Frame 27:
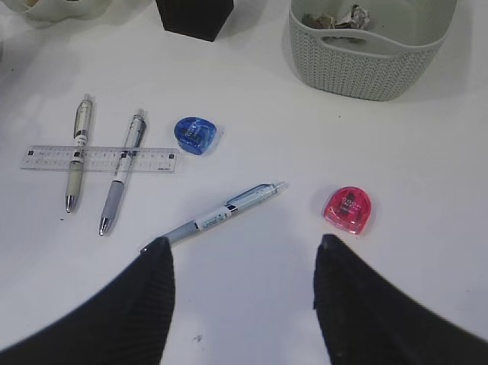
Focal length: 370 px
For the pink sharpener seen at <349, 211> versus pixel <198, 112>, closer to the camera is the pink sharpener seen at <349, 211>.
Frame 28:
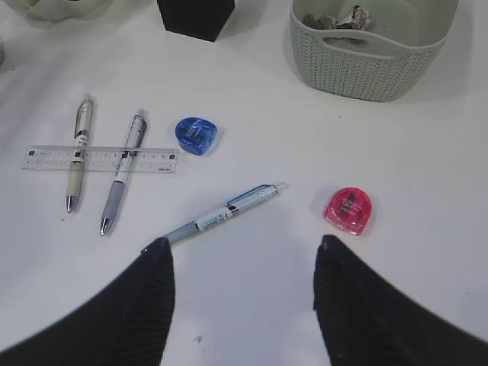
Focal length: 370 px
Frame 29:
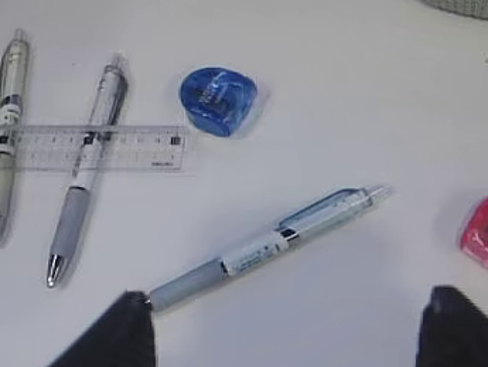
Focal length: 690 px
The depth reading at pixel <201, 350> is 341 mm.
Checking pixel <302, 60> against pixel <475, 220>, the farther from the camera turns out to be pixel <302, 60>.
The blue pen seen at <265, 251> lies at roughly 351 mm from the camera.
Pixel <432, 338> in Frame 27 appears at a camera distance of 66 mm.
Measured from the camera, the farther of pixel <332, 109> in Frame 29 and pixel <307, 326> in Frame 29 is pixel <332, 109> in Frame 29.
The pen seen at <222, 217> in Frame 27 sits 349 mm from the camera.
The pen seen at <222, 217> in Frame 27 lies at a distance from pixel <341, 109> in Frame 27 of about 179 mm.
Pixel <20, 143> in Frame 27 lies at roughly 418 mm from the camera.
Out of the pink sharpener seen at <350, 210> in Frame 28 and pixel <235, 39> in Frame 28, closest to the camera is the pink sharpener seen at <350, 210> in Frame 28.
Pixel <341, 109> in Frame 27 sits 411 mm from the camera.
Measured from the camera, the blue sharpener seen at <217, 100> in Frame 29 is 388 mm away.
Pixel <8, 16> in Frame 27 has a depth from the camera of 532 mm.
